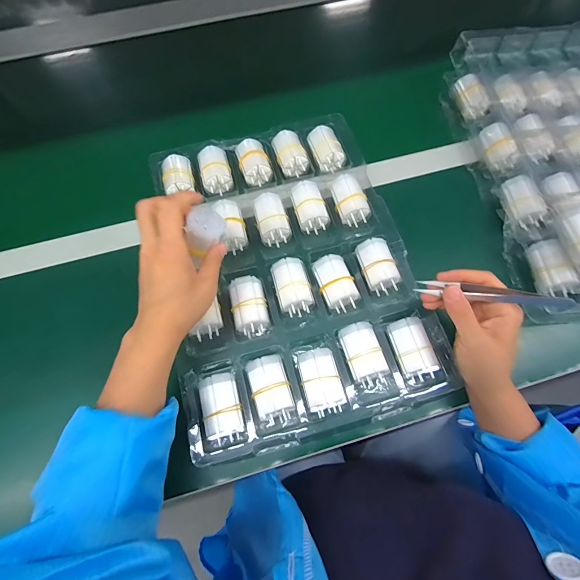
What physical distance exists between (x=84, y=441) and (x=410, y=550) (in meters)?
0.241

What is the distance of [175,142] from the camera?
0.575m

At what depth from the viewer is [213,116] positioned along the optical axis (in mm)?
585

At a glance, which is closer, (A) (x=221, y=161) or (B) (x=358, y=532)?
(B) (x=358, y=532)

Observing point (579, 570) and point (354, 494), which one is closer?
point (579, 570)

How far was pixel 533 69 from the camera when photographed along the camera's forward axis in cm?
49.1

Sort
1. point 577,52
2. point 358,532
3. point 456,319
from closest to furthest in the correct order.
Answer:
point 358,532 < point 456,319 < point 577,52

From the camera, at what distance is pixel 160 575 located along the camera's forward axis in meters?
0.219

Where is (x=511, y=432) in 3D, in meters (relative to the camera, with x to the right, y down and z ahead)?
(0.205, 0.132, 0.312)

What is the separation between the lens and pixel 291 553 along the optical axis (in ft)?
0.717

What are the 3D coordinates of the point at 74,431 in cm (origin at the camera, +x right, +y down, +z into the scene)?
(-15.7, 10.3, 24.5)

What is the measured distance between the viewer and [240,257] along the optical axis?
0.413m

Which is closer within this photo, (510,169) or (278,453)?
(278,453)

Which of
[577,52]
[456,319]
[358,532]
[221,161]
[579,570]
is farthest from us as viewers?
[577,52]

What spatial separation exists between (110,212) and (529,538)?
60.8 cm

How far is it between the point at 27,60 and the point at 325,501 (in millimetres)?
778

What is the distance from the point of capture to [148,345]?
289 mm

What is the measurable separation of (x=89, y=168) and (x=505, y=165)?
58.9 centimetres

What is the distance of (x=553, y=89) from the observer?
478mm

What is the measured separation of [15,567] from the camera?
20.0cm

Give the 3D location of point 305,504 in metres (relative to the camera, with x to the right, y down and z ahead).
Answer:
(0.015, 0.201, 0.316)

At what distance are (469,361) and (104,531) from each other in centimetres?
31.9

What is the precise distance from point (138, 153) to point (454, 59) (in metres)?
0.506
